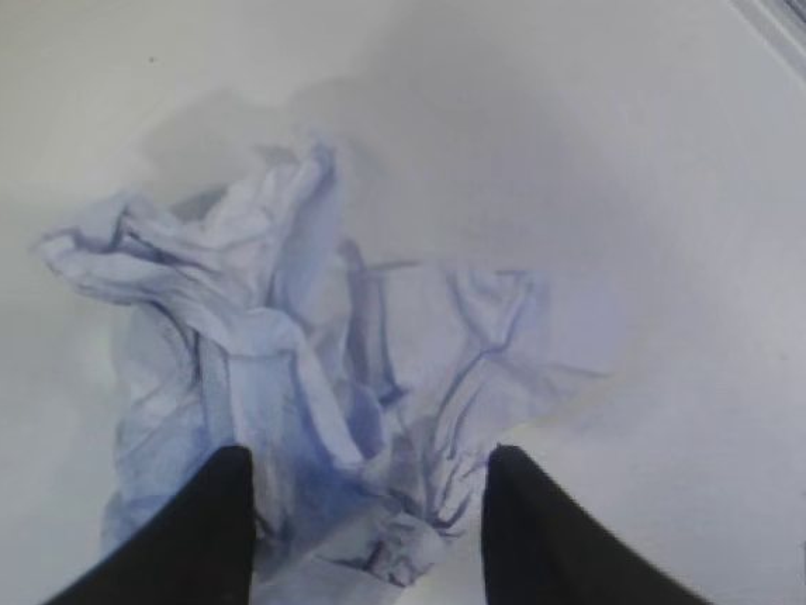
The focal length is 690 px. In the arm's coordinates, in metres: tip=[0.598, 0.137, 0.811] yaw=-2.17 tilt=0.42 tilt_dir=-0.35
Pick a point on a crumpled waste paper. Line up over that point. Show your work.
Crumpled waste paper: pixel (315, 353)
Going straight down, the gripper lands at: (372, 489)
Gap right in the picture ~ -0.011 m
Gap up in the picture ~ 0.025 m
Picture right, in the arm's axes = (cos(yaw), sin(yaw)) = (cos(-2.17), sin(-2.17)) = (-0.564, -0.826)
Picture up, in the arm's axes = (-sin(yaw), cos(yaw)) = (0.826, -0.564)
Move = gap right * picture right + gap up * picture up = -0.011 * (-0.564, -0.826) + 0.025 * (0.826, -0.564) = (0.027, -0.005) m
Goal = tip + move = (0.598, 0.137) + (0.027, -0.005) = (0.625, 0.132) m
Length of the move = sqrt(0.027**2 + (-0.005)**2) = 0.027 m
Lined up to begin with (within 0.02 m)? 0.027 >= 0.02, so no
